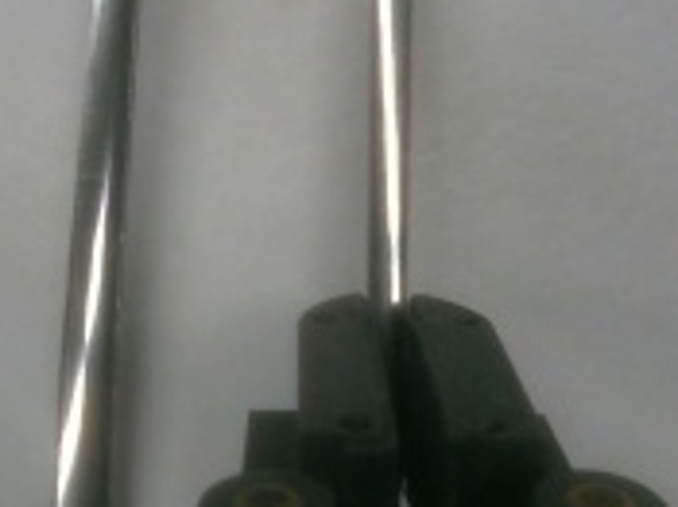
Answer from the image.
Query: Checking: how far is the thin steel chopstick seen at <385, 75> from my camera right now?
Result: I'd say 12.2 centimetres.
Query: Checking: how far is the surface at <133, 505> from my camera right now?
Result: I'd say 12.2 centimetres.
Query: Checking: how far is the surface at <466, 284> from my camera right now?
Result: I'd say 12.1 centimetres.
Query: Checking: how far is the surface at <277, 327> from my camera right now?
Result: I'd say 12.2 centimetres.
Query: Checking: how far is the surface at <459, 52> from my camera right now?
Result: I'd say 12.2 centimetres.
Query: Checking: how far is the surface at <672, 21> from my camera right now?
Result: I'd say 12.1 centimetres.
